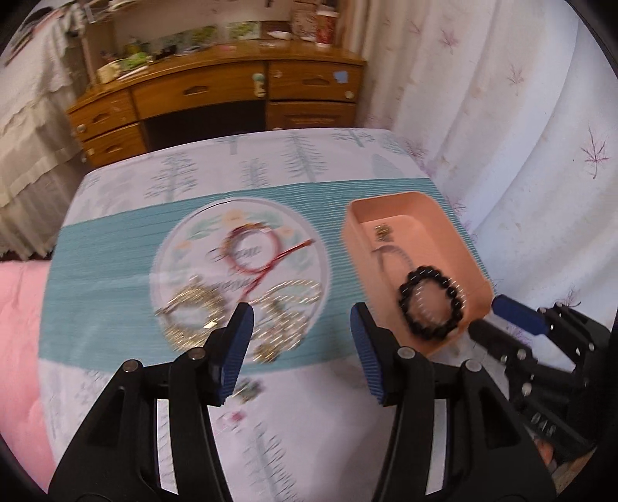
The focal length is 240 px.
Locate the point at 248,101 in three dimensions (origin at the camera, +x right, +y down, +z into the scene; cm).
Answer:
(-19.3, -50.6, 72.6)

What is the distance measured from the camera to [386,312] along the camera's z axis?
8.08 inches

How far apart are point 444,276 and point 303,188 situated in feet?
0.736

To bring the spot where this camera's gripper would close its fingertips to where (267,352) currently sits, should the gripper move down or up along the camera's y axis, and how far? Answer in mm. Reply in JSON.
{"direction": "down", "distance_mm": 67}

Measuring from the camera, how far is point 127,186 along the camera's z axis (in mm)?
312

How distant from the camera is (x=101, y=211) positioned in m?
0.281

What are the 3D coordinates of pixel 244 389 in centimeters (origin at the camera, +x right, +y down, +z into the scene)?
(-5.3, 13.3, 18.2)

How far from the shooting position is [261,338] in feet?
0.693

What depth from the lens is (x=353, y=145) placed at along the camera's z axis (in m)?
0.400

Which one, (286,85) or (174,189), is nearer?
(174,189)

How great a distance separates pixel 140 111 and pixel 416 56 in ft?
2.996

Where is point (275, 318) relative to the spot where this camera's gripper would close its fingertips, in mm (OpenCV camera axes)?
(-26, 39, 93)

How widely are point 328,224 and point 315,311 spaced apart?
112mm

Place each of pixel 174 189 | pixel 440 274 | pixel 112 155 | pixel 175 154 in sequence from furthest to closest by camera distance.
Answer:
pixel 112 155 → pixel 175 154 → pixel 174 189 → pixel 440 274

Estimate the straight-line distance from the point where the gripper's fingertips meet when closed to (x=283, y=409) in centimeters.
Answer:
12.5

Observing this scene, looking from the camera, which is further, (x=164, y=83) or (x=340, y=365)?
(x=164, y=83)

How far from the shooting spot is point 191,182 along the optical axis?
320mm

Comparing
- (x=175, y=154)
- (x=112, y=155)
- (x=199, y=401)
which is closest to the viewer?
(x=199, y=401)

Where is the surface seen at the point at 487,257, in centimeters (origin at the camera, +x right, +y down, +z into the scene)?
(36.2, 2.9, 36.2)

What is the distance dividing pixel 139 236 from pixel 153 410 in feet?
0.899

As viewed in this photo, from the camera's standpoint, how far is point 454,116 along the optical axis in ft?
1.295

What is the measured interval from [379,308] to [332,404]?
0.104m

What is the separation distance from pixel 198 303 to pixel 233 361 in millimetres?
165

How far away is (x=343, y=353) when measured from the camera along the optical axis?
208 mm

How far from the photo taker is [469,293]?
0.235m

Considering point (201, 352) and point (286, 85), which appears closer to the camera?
point (201, 352)

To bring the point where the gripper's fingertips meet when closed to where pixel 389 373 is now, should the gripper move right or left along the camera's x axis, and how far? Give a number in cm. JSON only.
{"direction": "right", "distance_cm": 3.0}
